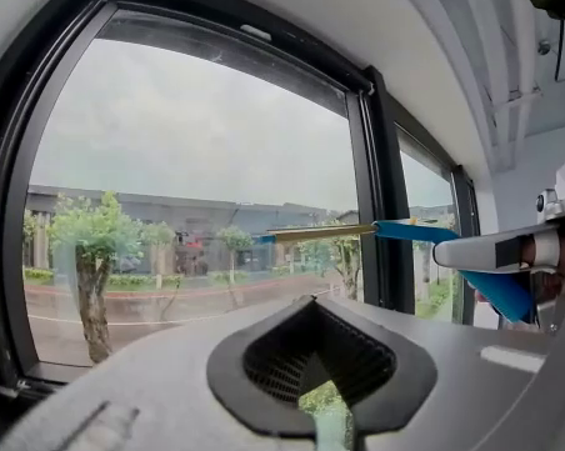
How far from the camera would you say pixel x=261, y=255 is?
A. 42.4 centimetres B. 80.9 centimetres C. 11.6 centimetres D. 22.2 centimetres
A
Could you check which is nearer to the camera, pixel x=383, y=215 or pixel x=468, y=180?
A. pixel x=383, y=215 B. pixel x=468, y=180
A
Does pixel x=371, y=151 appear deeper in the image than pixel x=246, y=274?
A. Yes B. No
A
